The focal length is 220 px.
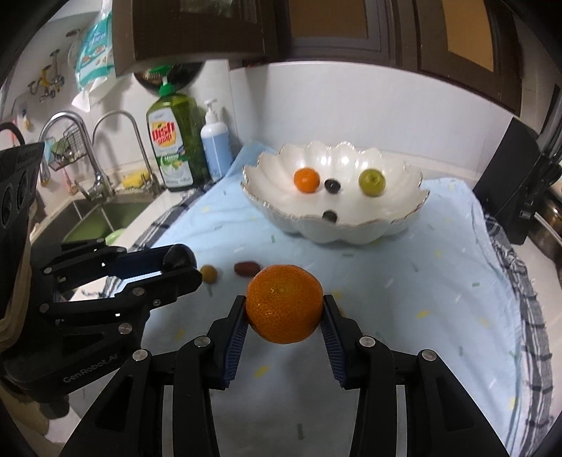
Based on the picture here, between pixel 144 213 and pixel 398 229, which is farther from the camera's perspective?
pixel 144 213

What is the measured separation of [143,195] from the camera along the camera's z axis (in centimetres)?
49.6

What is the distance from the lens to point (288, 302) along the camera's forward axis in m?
0.10

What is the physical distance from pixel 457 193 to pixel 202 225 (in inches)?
19.33

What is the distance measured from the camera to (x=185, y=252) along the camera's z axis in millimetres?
138

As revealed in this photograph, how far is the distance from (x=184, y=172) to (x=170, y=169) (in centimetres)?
3.4

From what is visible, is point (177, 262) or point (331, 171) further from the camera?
point (331, 171)

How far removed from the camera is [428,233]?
28.1 cm

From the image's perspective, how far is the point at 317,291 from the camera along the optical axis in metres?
0.11

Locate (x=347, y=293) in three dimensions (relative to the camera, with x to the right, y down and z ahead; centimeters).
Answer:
(6.9, 5.5, 22.2)

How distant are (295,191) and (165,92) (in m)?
0.35

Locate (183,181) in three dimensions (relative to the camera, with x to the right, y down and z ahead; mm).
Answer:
(-223, -132, 428)

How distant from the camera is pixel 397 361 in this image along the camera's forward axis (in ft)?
0.22

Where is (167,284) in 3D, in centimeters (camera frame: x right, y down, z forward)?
(-6.9, 2.5, 11.3)

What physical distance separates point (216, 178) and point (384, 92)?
1.322 ft

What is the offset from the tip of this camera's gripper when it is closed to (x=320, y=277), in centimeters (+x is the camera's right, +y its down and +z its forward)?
(4.1, 0.4, 11.2)

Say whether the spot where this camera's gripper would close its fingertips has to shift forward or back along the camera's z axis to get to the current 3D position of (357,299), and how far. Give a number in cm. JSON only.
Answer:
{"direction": "forward", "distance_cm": 8.6}

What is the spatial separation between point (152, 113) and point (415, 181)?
498mm

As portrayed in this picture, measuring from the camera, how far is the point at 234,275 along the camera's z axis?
0.25 metres

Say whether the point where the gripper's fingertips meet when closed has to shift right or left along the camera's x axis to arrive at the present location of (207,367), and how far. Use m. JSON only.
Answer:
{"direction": "left", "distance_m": 0.029}

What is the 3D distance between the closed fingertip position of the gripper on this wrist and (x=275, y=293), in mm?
30

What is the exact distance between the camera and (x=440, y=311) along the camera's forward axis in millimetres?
185

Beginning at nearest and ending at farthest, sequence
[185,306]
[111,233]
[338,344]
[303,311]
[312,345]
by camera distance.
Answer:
[338,344] < [303,311] < [312,345] < [185,306] < [111,233]

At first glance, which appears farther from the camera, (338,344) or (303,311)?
(303,311)

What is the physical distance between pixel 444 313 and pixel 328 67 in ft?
1.46

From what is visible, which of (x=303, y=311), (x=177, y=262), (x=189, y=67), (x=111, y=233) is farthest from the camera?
(x=111, y=233)

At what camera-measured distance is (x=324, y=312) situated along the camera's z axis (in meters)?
0.10
